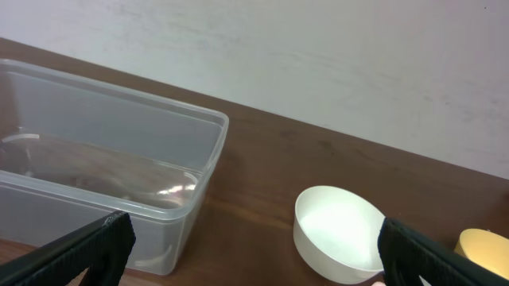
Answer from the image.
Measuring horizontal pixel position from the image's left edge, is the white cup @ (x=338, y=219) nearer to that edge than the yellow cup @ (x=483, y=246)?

yes

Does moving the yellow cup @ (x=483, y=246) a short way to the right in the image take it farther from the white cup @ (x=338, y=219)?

yes

